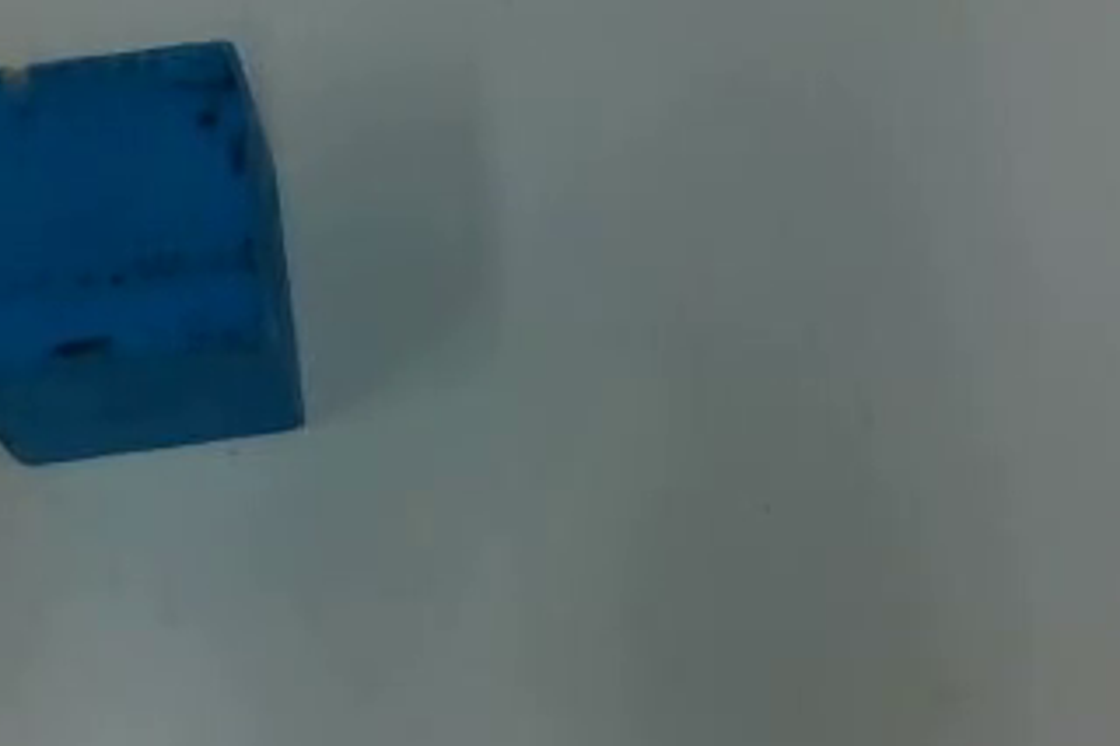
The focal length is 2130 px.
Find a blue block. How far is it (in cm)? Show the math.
Position in the image: (103, 190)
Edges: (83, 62), (131, 451)
Span in pixels = sqrt((131 - 83)^2 + (451 - 62)^2) = 392 px
Physical span: about 6.5 cm
Depth = focal length * physical span / span in pixels = 2130 * 6.5 / 392 = 35.3 cm
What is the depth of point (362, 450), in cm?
36.4
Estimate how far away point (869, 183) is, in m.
0.37
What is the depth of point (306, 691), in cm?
35.4
